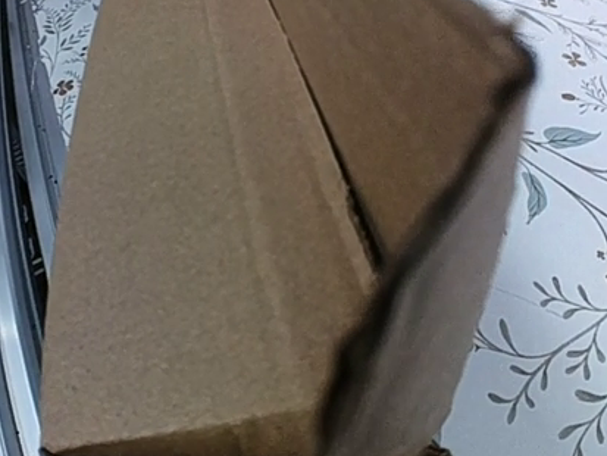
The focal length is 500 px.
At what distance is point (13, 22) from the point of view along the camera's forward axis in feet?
1.087

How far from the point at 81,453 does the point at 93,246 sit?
3.2 centimetres

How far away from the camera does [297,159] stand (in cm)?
7.7

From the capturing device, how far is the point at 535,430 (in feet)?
0.478

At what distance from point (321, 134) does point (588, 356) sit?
141 millimetres

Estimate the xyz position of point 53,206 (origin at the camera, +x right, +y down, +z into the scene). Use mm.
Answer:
(-118, -9, 218)

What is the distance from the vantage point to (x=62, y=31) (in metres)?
0.306

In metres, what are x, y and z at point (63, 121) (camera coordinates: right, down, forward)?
(-0.131, -0.057, 0.248)

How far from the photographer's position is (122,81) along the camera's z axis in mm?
99

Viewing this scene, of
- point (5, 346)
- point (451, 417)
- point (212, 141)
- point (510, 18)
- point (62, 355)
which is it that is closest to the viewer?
point (62, 355)

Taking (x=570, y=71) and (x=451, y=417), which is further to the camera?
(x=570, y=71)

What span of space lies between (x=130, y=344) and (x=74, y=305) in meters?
0.012

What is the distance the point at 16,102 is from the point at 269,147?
0.262m

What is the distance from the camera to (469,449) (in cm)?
14.5

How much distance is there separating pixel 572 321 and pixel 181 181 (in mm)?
153

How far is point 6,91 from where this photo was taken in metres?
0.275

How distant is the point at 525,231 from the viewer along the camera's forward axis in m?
0.188

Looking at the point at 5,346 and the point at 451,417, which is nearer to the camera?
the point at 451,417

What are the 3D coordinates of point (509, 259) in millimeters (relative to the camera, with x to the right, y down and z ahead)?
(79, 13, 182)

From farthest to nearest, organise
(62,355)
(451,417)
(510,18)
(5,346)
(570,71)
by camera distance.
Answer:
1. (510,18)
2. (570,71)
3. (5,346)
4. (451,417)
5. (62,355)

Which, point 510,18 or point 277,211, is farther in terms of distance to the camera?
point 510,18

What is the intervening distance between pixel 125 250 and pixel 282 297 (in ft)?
0.084

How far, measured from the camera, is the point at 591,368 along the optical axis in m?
0.155
